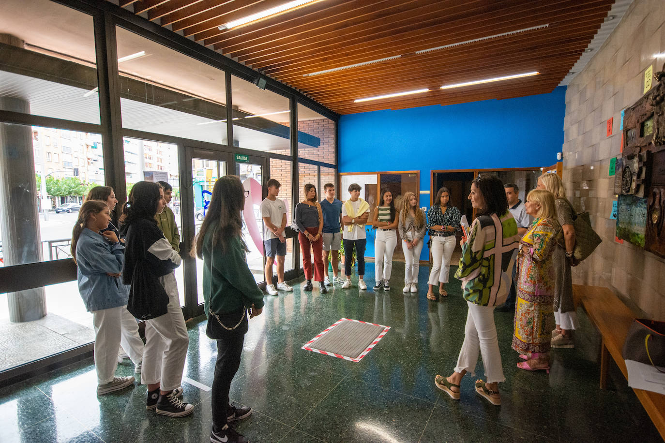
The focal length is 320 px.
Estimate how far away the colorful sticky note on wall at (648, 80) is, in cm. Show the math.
Edges: (648, 66), (647, 91)
True size ≈ 21.4 cm
Apparent size = √((648 - 647)² + (91 - 66)²) = 25 px
Depth = focal length × true size / apparent size = 320 × 21.4 / 25 = 273.9 cm
